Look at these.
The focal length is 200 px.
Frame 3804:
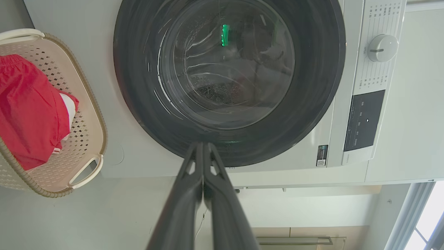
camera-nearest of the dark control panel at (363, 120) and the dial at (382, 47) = The dial.
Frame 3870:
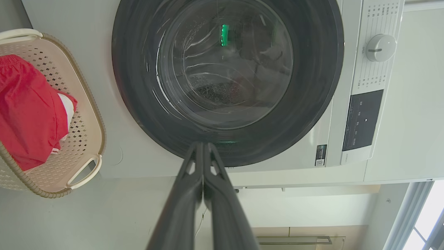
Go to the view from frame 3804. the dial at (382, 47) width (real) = 0.05 m.
